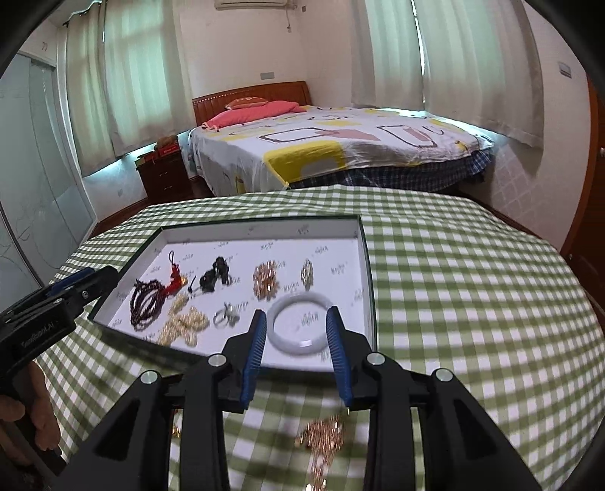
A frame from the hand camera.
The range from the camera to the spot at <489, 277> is 22cm.
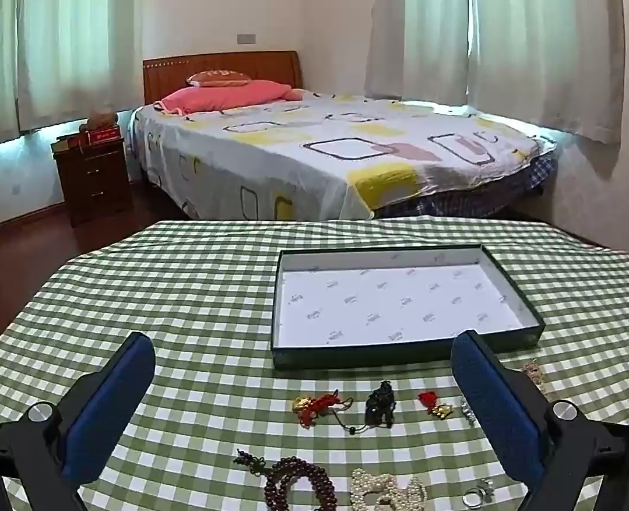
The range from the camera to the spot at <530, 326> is 40cm.
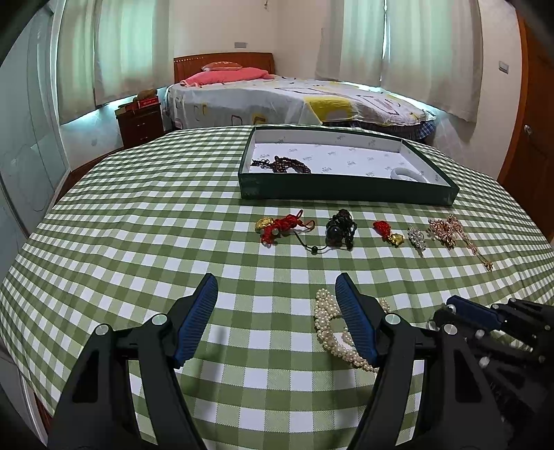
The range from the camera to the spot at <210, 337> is 13cm.
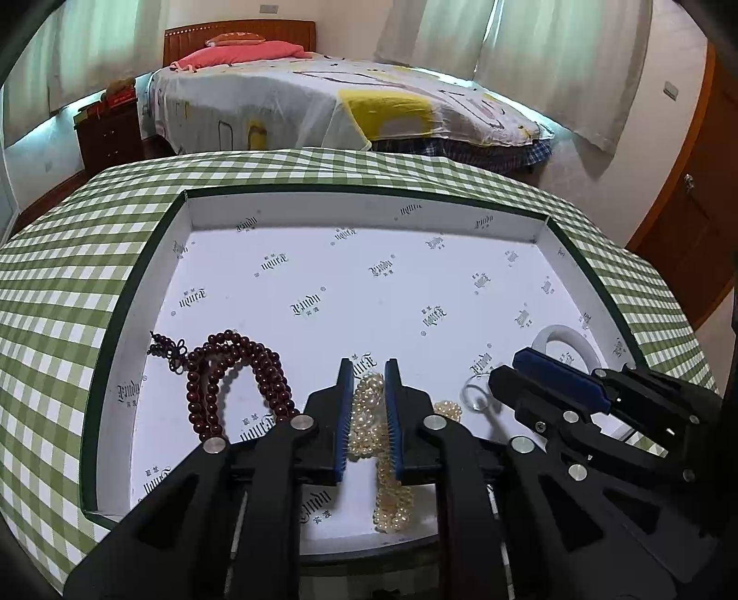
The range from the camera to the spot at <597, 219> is 118cm.
